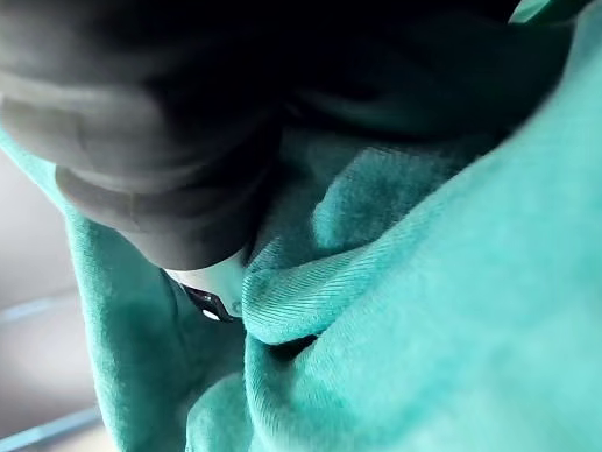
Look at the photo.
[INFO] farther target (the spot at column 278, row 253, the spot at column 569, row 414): the spot at column 278, row 253
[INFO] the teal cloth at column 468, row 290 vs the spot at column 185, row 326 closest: the teal cloth at column 468, row 290
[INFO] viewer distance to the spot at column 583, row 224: 41 millimetres
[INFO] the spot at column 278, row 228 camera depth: 69 millimetres
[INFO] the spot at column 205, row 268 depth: 75 millimetres
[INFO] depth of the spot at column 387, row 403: 52 millimetres
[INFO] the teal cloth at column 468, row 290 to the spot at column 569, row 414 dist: 17 millimetres
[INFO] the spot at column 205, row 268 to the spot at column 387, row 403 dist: 44 millimetres
